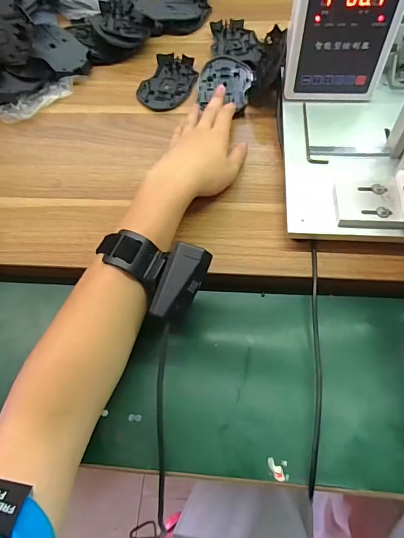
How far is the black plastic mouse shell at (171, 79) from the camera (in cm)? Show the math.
Edge pixels: (184, 55), (152, 111)
Physical size ~ 9.3 cm
Apparent size = sqrt((184 - 152)**2 + (111 - 55)**2) = 64 px
Focal length ~ 370 px
Distance = focal length * physical size / apparent size = 370 * 9.3 / 64 = 53.8 cm
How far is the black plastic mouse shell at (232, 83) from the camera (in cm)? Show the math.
Edge pixels: (196, 83), (253, 83)
Physical size ~ 8.0 cm
Apparent size = 253 - 196 = 57 px
Distance = focal length * physical size / apparent size = 370 * 8.0 / 57 = 51.9 cm
